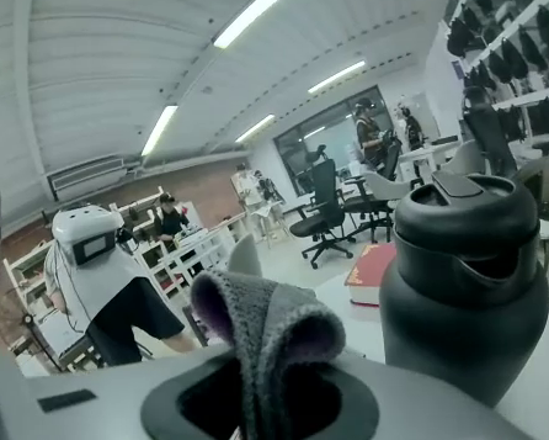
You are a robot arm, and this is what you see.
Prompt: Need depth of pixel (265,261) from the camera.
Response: Around 2.81 m

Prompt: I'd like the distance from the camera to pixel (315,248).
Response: Around 2.16 m

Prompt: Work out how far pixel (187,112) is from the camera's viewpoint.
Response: Around 3.04 m

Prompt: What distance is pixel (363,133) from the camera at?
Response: Around 2.36 m

